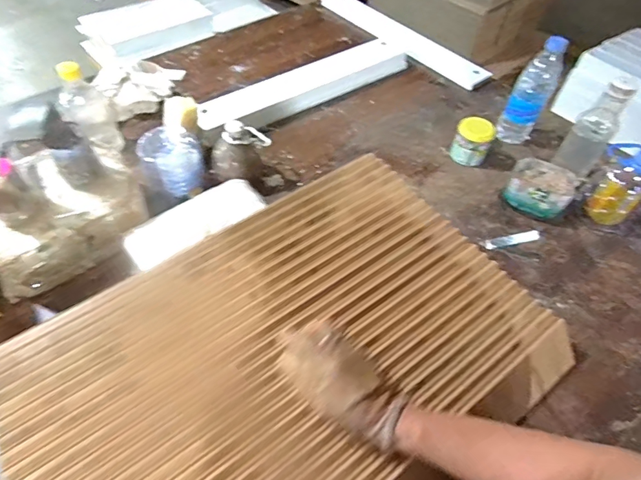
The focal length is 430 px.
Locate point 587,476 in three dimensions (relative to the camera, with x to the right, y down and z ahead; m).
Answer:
(0.232, 0.206, 0.386)

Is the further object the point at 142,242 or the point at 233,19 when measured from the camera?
the point at 233,19

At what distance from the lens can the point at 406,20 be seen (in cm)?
230.4

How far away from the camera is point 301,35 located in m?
1.15

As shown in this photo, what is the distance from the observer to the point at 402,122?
0.94m

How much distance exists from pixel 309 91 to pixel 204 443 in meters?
0.71

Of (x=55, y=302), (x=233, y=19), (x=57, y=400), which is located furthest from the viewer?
(x=233, y=19)

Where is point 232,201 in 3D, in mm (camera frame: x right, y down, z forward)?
(-146, -64, 709)

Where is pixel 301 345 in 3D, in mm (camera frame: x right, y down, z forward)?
(-22, 120, 491)

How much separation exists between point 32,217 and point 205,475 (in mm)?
438

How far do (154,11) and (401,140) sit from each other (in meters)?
1.83

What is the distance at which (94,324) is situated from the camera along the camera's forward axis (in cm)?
57.2

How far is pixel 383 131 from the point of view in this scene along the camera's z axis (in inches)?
35.04

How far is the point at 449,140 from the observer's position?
2.936 feet

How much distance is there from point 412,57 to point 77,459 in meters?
1.04

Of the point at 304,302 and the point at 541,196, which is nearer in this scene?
the point at 304,302

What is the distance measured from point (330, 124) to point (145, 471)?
682 mm

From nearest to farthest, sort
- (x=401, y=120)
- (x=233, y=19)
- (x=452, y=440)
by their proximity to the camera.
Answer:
(x=452, y=440)
(x=401, y=120)
(x=233, y=19)

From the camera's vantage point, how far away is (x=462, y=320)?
59.1 cm

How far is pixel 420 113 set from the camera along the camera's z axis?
98.6 cm

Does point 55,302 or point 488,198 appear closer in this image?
point 55,302

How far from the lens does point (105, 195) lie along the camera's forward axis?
26.33 inches

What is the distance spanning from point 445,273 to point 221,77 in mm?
713
